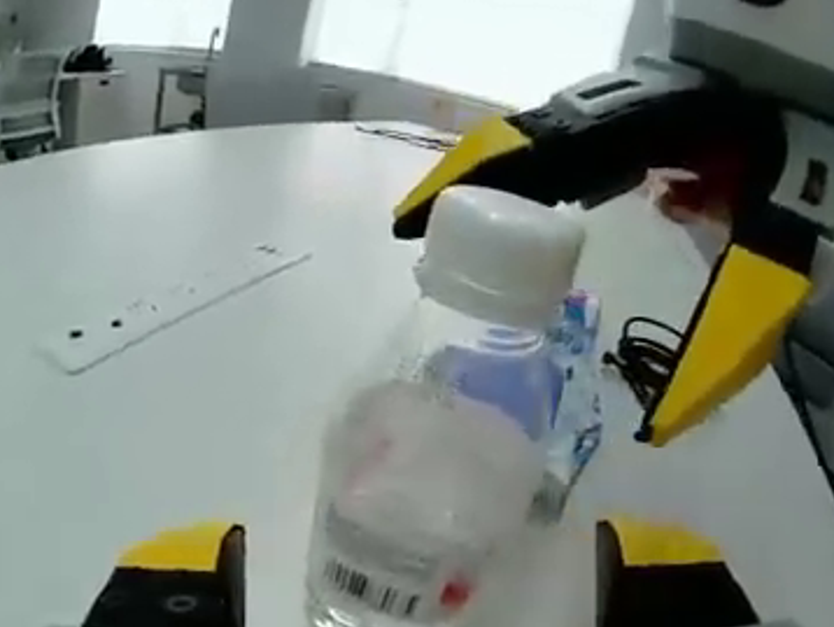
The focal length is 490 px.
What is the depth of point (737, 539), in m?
0.254
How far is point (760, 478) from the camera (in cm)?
31.8
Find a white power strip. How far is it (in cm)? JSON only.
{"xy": [175, 306], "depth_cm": 35.5}
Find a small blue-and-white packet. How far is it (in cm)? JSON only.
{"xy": [576, 383], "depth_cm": 37.9}
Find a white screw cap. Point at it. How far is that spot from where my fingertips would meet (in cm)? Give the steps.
Where the fingertips would meet: at (411, 501), depth ≈ 12.4 cm
White screw cap: at (502, 252), depth ≈ 9.1 cm
Ahead = object depth − fingertip depth = 9.1 − 12.4 = -3.3 cm
Right of the fingertips ≈ 1.8 cm
Down from the fingertips ≈ -6.2 cm
Straight-line distance = √(ahead² + right² + down²) = √((-3.3)² + 1.8² + (-6.2)²) = 7.3 cm
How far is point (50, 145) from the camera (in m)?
2.338
